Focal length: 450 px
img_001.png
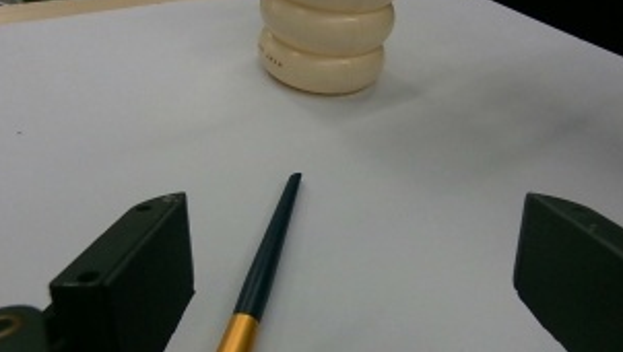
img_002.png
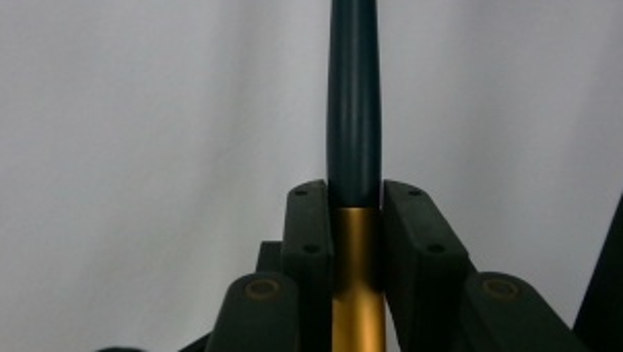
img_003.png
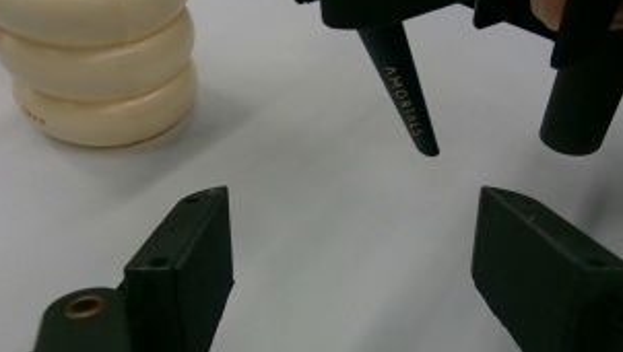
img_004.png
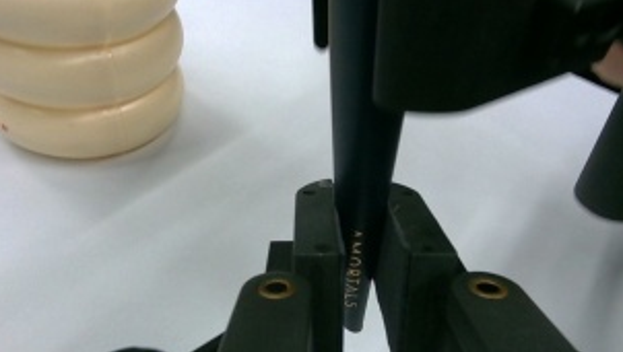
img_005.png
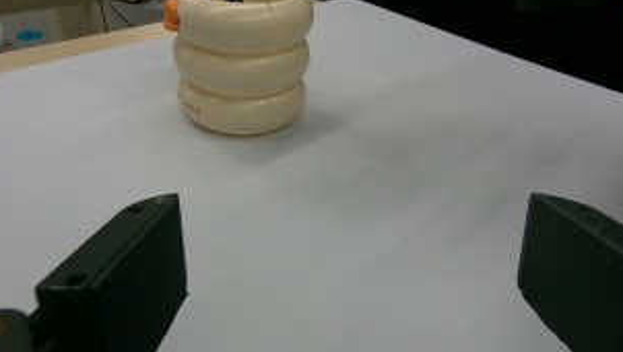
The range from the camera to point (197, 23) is 297 mm.
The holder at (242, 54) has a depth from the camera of 305 mm.
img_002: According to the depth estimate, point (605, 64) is 173 mm from the camera.
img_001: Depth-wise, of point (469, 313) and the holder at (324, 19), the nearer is point (469, 313).
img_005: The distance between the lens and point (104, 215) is 271 mm.
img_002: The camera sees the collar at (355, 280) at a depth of 93 mm.
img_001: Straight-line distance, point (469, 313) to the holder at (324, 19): 210 mm.
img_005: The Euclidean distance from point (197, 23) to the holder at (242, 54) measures 35 mm.
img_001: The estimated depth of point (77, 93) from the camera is 311 mm.
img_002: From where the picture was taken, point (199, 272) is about 150 mm away.
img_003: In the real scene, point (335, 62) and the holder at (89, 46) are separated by 194 mm, point to point.
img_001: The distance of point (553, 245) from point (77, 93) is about 314 mm.
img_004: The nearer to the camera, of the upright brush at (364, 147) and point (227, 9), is the upright brush at (364, 147).
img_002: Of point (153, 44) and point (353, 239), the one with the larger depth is point (153, 44).
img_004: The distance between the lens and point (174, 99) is 255 mm.
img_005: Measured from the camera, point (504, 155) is 366 mm away.
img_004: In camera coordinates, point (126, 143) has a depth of 238 mm.
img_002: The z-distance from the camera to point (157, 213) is 148 mm.
